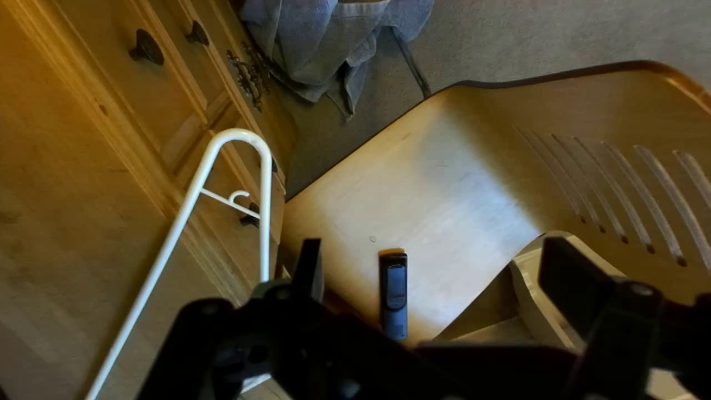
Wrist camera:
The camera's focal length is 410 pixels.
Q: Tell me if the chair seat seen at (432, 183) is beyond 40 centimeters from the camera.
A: yes
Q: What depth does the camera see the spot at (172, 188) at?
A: 30.7 centimeters
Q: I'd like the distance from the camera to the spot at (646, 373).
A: 7.9 centimeters
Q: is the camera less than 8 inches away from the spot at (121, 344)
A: no
